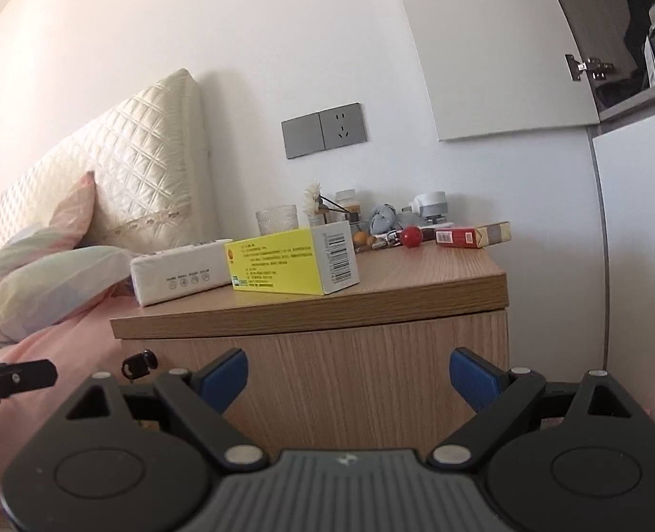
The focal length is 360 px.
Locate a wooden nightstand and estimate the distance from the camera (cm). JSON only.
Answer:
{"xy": [343, 306], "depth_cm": 25.7}

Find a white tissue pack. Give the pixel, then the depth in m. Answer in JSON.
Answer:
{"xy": [178, 275], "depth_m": 0.399}

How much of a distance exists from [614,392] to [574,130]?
27.87 inches

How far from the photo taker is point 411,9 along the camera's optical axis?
1.880ft

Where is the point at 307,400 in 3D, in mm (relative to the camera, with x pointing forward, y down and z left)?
(287, 114, 18)

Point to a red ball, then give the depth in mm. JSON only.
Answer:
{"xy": [410, 237], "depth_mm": 463}

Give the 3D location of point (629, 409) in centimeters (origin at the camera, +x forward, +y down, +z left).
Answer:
(5.7, 3.5, -7.2)

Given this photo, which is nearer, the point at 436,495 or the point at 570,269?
the point at 436,495

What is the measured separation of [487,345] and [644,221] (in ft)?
1.48

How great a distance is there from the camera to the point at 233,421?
0.32 metres

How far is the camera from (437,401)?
252mm

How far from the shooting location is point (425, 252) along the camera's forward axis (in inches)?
15.21

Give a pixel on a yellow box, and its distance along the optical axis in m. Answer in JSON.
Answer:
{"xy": [276, 263], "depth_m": 0.303}

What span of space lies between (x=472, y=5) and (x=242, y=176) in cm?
62.2

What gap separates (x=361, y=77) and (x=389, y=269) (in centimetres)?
50.6

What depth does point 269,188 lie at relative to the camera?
74.7cm

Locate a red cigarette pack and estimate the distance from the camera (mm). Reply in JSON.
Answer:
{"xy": [472, 236], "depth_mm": 345}

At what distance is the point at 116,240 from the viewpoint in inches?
27.64

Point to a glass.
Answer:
(277, 220)

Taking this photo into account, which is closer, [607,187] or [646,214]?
[646,214]

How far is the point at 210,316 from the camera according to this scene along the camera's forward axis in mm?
297

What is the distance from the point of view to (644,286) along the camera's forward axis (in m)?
0.42

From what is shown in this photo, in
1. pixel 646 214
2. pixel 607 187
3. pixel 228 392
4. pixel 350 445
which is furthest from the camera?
pixel 607 187
